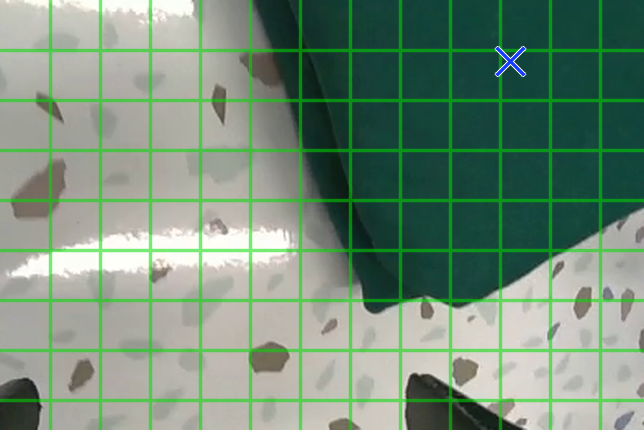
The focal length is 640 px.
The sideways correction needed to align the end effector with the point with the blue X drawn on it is 10.1 cm right.
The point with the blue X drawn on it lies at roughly 23.2 cm from the camera.
